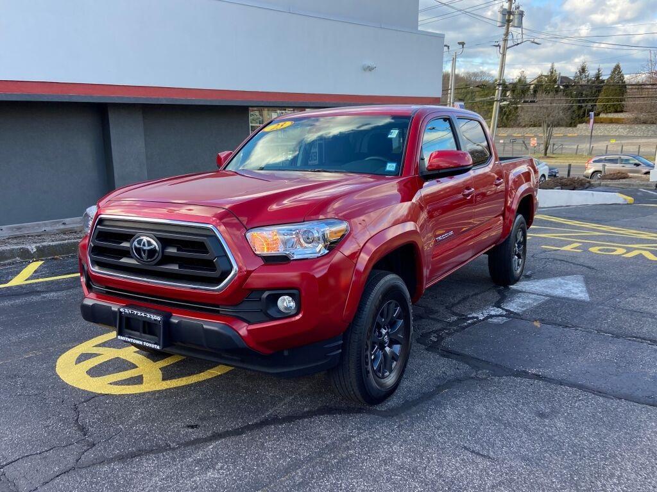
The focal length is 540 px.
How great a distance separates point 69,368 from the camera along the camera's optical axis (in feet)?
13.7

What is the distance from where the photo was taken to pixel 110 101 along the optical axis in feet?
36.4

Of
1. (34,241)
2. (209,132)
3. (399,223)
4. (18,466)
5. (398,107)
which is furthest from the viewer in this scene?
(209,132)

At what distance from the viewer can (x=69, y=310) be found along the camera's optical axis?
18.5 feet

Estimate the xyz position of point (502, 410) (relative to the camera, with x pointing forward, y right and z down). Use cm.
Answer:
(353, 112, 107)

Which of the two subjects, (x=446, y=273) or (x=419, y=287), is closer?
(x=419, y=287)

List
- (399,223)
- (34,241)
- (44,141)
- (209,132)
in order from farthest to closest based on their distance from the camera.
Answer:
(209,132)
(44,141)
(34,241)
(399,223)

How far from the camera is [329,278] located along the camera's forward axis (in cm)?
297

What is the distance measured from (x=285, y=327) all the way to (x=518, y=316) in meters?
3.32

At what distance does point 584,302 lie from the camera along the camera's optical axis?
5.87m

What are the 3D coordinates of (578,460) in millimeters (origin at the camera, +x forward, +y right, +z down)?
(2971, 1364, 1175)

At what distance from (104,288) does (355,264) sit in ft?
5.32

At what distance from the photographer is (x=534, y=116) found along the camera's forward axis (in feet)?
221

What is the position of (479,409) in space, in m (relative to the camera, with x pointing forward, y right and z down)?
(3.54, 0.98, 1.07)

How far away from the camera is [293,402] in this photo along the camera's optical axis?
3.64m

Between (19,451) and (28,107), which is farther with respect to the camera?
(28,107)

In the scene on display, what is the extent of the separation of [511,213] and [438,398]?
3024 mm

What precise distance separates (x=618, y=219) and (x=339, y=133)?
39.7ft

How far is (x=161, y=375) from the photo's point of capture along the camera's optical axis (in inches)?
159

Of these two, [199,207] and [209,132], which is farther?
[209,132]

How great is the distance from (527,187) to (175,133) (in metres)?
8.94

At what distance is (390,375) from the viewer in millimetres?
3674

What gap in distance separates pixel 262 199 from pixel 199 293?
643 millimetres
